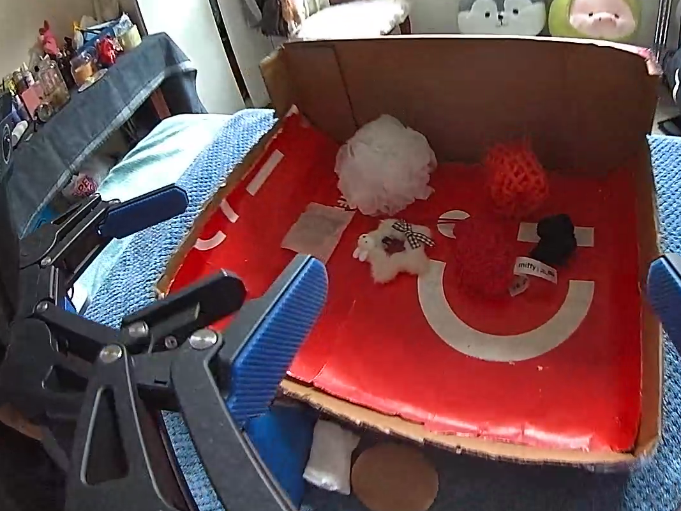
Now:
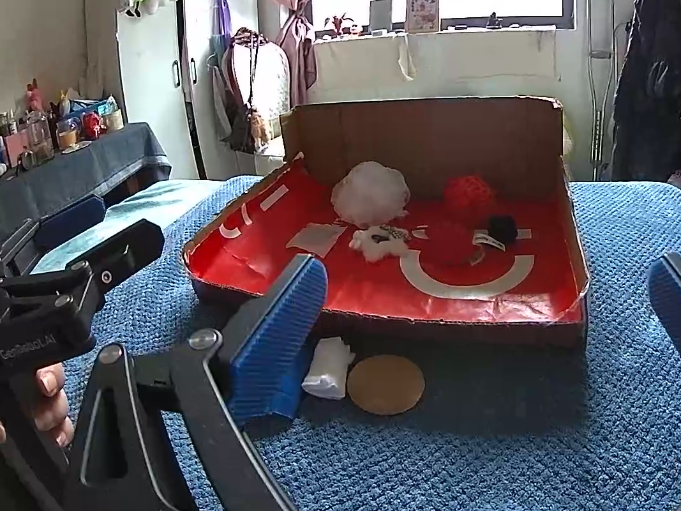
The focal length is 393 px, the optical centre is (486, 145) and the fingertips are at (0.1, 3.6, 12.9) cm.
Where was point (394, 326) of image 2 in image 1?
[398, 437]
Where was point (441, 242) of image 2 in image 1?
[472, 259]
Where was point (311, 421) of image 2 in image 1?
out of view
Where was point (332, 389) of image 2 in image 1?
[335, 488]
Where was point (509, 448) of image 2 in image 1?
out of view
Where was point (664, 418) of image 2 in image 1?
out of view
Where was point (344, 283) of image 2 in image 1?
[346, 316]
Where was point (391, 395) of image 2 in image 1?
[399, 499]
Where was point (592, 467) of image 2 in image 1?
out of view
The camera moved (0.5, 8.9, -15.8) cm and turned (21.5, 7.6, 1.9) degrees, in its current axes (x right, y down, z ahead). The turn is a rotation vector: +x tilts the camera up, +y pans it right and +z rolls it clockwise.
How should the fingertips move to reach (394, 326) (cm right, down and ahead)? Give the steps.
Same point in image 1: (398, 437)
Lens distortion: too large to triangulate
Depth by eye ≈ 25.2 cm
Right of the camera ≈ -6.6 cm
Down from the camera ≈ 12.9 cm
Offset = (right, down, depth) - fingertips = (-6.6, 12.9, 25.2) - (0.1, 3.6, 12.9) = (-6.7, 9.3, 12.3) cm
Between the fingers? no
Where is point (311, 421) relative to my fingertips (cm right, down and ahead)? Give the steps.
Same point in image 1: out of view, so can't triangulate
Depth by eye ≈ 19.5 cm
Right of the camera ≈ -11.8 cm
Down from the camera ≈ 18.5 cm
Offset = (right, down, depth) - fingertips = (-11.8, 18.5, 19.5) - (0.1, 3.6, 12.9) = (-11.9, 14.9, 6.6) cm
Between the fingers? no
